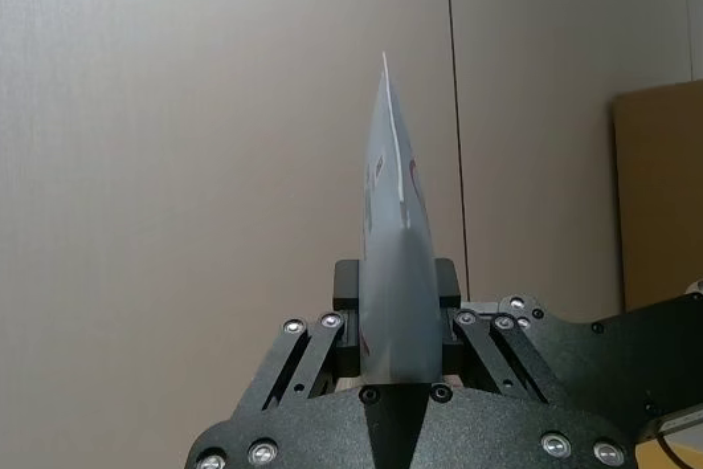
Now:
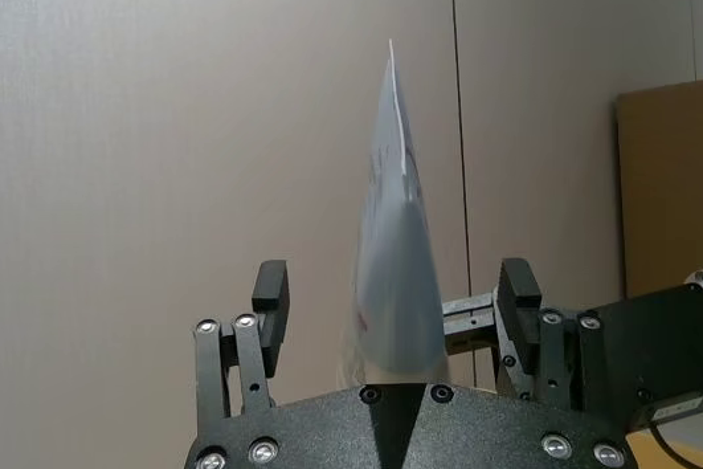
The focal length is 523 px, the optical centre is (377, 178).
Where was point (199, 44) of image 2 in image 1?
[196, 47]
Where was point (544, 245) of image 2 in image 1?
[542, 245]
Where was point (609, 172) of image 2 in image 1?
[606, 172]
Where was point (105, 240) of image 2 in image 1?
[103, 243]
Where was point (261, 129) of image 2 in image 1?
[258, 131]
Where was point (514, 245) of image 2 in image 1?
[511, 245]
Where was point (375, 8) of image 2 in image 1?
[371, 10]
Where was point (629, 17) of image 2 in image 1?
[625, 18]
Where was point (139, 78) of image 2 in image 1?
[137, 82]
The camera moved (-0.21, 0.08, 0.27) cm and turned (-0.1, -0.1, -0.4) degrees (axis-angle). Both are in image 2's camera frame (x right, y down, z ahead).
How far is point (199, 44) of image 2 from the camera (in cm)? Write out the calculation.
In image 1: (196, 47)
Lens distortion: small
Without the rotation = (196, 47) rotated by (0.1, 0.1, 0.4) degrees = (198, 45)
Disparity in x = 198 - 199 = -1 px, too small to triangulate
Depth ≈ 42.7 cm
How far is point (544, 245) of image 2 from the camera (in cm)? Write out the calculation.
In image 1: (542, 245)
Lens distortion: small
Without the rotation = (542, 245) rotated by (0.1, 0.1, 0.4) degrees = (542, 245)
Disparity in x = 542 - 544 = -2 px, too small to triangulate
Depth ≈ 77.9 cm
